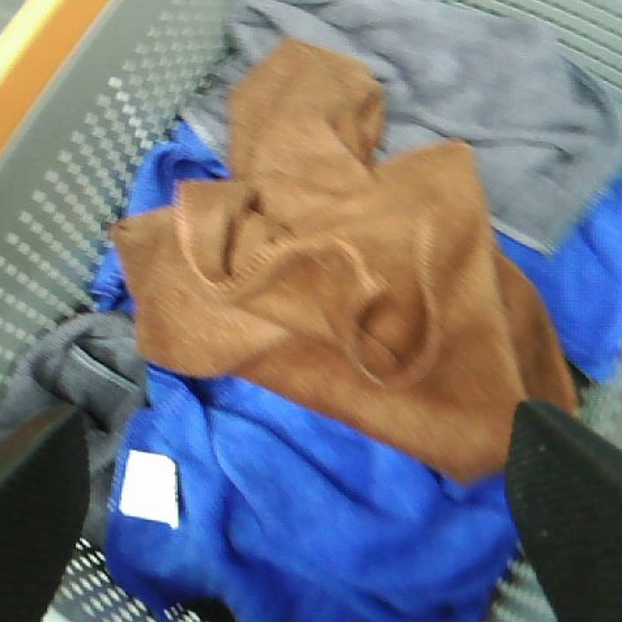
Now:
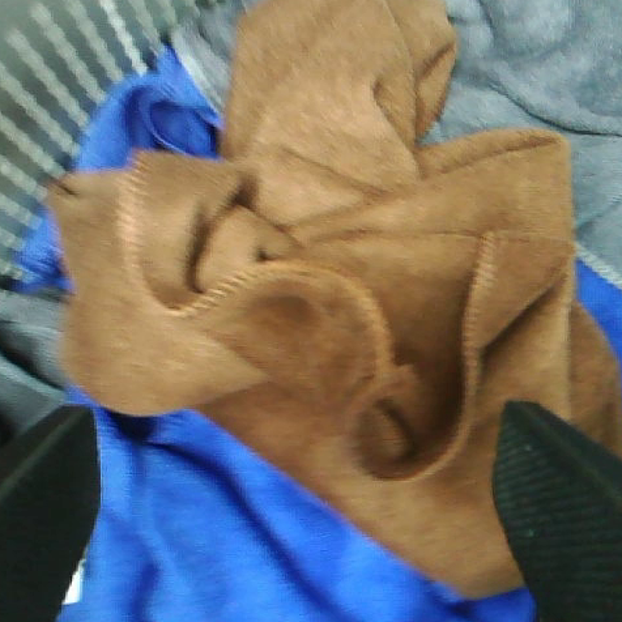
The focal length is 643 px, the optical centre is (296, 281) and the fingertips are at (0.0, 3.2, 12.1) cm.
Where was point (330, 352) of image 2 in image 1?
[332, 300]
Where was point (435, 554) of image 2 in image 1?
[436, 450]
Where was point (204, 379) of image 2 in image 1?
[245, 341]
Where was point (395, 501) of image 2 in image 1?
[399, 412]
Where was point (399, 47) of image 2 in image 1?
[341, 95]
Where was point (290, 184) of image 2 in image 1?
[285, 195]
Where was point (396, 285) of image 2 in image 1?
[368, 251]
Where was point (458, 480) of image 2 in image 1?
[441, 389]
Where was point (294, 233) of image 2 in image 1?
[292, 228]
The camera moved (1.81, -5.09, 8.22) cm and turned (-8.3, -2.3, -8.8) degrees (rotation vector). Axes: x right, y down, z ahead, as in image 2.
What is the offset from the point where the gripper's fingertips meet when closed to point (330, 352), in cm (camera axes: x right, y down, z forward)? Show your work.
Match in image 1: (332, 300)
Lens distortion: small
Corrected for the turn = (332, 300) rotated by (8.3, 2.3, 8.8) degrees = (362, 214)
Shift in y = 214 - 352 = -138 px
Pixels from centre = 214 - 281 = -67 px
Depth = (focal length * move down - pixels from centre * move ahead) / shift = (643 * (-5.09) - (-67) * 8.22) / (-138) = (-3272.87 - (-550.74)) / (-138) = -2722.13 / (-138) = 19.7 cm
Right of the camera = (x - centre x) * depth / focal length = (330 - 296) * 19.7 / 643 = 1.0 cm
Down from the camera = (y - centre y) * depth / focal length = (352 - 281) * 19.7 / 643 = 2.2 cm
Offset = (right, down, depth) - fingertips = (1.0, 2.2, 19.7) - (0.0, 3.2, 12.1) = (1.0, -1.0, 7.6) cm
Between the fingers? no
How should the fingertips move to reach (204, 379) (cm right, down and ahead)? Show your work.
Match in image 1: (245, 341)
Lens distortion: small
Corrected for the turn = (245, 341) rotated by (8.3, 2.3, 8.8) degrees = (270, 241)
Shift in y = 241 - 379 = -138 px
Pixels from centre = 241 - 281 = -40 px
Depth = (focal length * move down - pixels from centre * move ahead) / shift = (643 * (-5.09) - (-40) * 8.22) / (-138) = (-3272.87 - (-328.8)) / (-138) = -2944.07 / (-138) = 21.3 cm
Right of the camera = (x - centre x) * depth / focal length = (204 - 296) * 21.3 / 643 = -3.0 cm
Down from the camera = (y - centre y) * depth / focal length = (379 - 281) * 21.3 / 643 = 3.2 cm
Offset = (right, down, depth) - fingertips = (-3.0, 3.2, 21.3) - (0.0, 3.2, 12.1) = (-3.0, 0.0, 9.2) cm
Between the fingers? no
